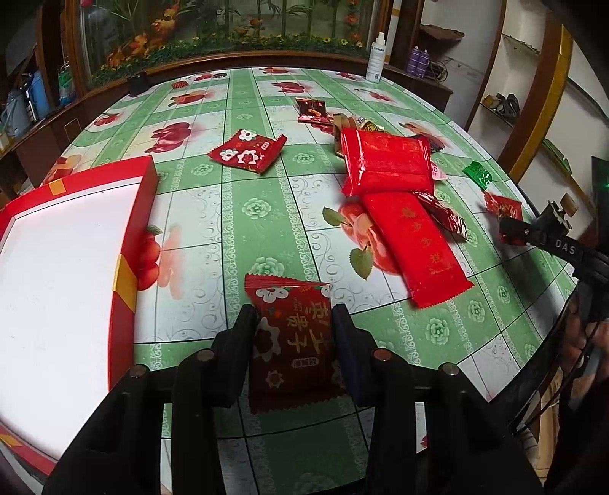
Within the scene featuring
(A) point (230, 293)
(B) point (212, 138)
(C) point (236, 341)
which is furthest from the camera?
(B) point (212, 138)

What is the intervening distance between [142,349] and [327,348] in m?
0.105

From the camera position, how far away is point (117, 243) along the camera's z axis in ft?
0.473

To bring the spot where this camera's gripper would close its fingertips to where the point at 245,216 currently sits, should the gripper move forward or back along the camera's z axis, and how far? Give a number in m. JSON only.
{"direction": "forward", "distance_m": 0.043}

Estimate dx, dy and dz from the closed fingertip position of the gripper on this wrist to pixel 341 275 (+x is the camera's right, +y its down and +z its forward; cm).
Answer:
(3.1, -2.0, 2.0)

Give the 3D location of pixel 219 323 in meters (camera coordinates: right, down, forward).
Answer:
(-0.042, 0.041, 0.125)

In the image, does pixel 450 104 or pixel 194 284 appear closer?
pixel 194 284

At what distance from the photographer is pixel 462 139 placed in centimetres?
34.9

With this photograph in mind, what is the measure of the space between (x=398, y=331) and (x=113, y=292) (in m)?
0.166

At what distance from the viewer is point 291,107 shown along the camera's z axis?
0.313m

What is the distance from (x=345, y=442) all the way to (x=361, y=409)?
0.067ft

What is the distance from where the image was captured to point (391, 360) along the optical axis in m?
0.073

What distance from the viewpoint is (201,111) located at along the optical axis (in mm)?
298

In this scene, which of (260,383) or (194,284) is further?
(194,284)

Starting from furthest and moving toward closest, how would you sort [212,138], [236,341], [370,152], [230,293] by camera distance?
1. [212,138]
2. [370,152]
3. [230,293]
4. [236,341]

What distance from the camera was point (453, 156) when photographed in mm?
290

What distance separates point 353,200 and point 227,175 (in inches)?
4.55

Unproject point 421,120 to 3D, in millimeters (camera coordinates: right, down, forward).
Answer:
(261, -267, 371)

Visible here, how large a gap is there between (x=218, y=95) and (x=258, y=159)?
270mm

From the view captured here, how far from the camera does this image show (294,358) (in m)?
0.100

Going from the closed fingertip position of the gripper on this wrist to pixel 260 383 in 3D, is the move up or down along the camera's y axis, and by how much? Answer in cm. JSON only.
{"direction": "down", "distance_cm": 2.5}

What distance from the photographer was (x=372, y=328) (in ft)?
0.428

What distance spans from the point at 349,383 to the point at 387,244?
0.391 ft

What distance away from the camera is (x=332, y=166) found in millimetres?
222

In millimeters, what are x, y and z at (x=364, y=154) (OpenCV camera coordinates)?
(57, -77, 169)

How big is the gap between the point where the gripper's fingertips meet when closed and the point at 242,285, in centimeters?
3.6

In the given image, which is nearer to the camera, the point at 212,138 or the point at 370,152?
the point at 370,152
